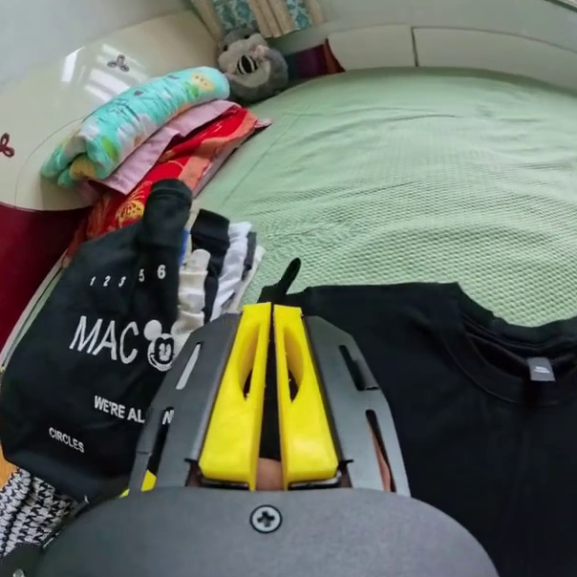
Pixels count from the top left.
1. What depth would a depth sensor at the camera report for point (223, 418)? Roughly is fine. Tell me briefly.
Maybe 7 cm.
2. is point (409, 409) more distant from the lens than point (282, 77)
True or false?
False.
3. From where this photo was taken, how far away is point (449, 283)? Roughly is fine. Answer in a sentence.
Point (449, 283) sits about 25 cm away.
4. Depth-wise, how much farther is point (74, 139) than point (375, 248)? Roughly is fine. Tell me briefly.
Approximately 11 cm.
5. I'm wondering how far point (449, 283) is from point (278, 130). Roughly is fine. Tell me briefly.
Around 70 cm.
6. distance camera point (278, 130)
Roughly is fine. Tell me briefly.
Depth: 73 cm.
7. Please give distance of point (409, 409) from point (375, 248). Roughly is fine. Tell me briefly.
Looks like 19 cm.
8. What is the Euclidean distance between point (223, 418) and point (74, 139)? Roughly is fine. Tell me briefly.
Around 69 cm, point to point.
